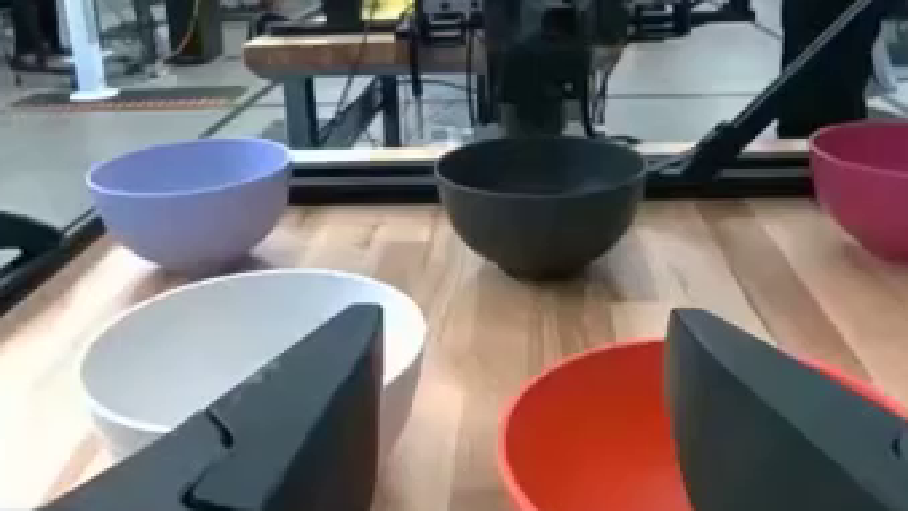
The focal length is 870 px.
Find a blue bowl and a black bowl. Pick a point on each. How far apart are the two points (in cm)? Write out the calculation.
Blue bowl: pixel (191, 196), depth ~ 59.0 cm
Black bowl: pixel (571, 220), depth ~ 55.8 cm
Offset across the image ~ 25.5 cm
Depth offset = 59.0 - 55.8 = 3.2 cm
Straight-line distance = sqrt(offset across the image**2 + depth offset**2) = sqrt(25.5**2 + 3.2**2) = 25.7 cm
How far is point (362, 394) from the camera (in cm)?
9.1
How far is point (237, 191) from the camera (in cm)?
60.6
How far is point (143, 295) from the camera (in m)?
0.614
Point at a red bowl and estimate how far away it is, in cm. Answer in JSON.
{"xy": [590, 469], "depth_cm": 35.8}
